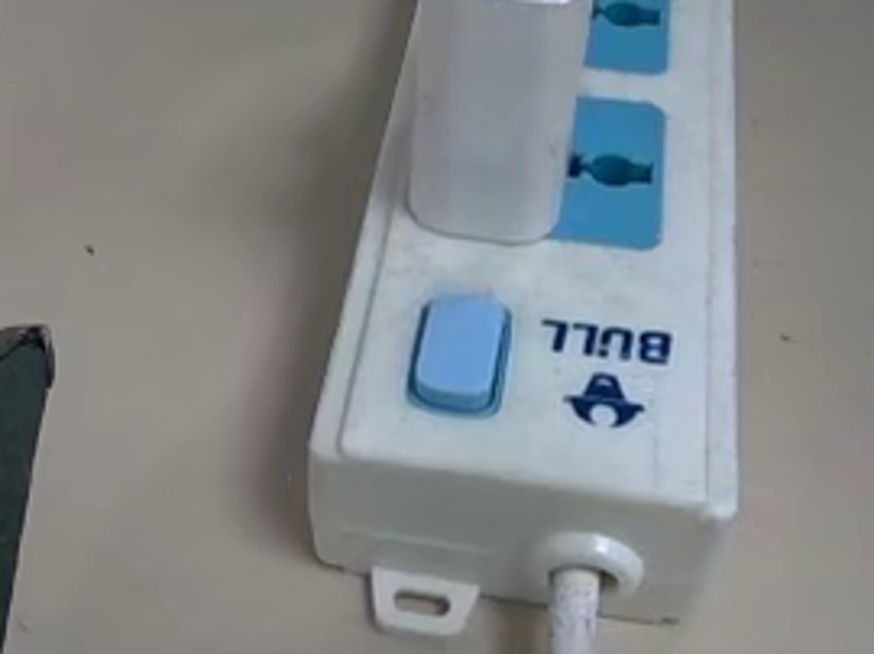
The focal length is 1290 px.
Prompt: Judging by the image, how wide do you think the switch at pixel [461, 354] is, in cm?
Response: 1.3 cm

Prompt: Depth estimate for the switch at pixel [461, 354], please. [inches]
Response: 7.1 in

